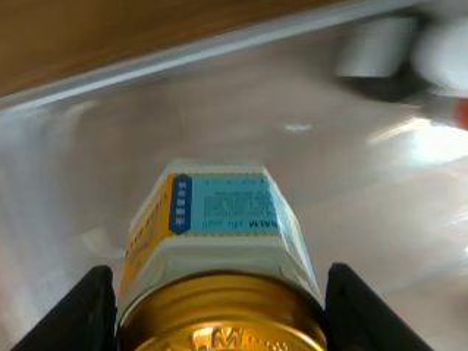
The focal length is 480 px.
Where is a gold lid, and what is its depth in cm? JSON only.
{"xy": [222, 329], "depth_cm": 7.4}
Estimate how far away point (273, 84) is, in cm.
30.5
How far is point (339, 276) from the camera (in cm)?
8.7
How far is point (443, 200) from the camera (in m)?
0.338
